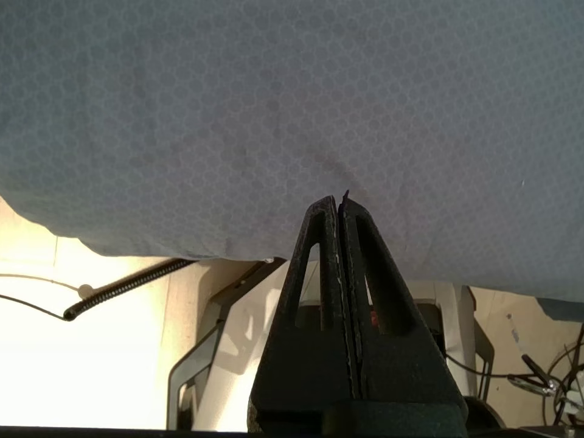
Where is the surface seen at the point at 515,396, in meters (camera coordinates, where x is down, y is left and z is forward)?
(0.479, -0.604, 1.039)

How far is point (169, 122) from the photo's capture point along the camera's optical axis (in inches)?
7.64

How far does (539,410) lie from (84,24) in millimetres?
1349

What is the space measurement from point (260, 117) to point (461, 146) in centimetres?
12.9

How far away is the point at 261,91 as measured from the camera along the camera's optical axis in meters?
0.199

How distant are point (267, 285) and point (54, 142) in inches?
15.50

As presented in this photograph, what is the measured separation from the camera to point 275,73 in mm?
198

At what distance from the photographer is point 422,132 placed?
0.233 m

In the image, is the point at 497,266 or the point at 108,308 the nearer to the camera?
the point at 497,266

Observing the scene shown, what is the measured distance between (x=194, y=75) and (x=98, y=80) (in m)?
0.043

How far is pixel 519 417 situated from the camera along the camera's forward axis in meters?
1.060

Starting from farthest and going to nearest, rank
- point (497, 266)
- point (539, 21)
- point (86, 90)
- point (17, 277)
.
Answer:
point (17, 277) > point (497, 266) > point (539, 21) > point (86, 90)

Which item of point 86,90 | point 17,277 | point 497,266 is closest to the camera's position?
point 86,90

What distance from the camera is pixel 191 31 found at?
7.19 inches

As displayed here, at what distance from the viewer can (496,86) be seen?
0.241 meters

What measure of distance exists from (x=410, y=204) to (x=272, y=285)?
34.1cm

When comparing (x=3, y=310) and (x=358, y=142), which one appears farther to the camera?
(x=3, y=310)

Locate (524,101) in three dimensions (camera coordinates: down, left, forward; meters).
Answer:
(-0.075, -0.149, 0.250)

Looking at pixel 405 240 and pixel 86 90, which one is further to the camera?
pixel 405 240

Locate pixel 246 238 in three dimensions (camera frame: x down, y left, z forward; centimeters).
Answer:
(1.2, 2.8, 24.4)

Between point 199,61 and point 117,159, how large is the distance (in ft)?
0.208

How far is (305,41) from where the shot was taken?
19.9cm

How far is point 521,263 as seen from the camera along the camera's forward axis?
29.4 cm
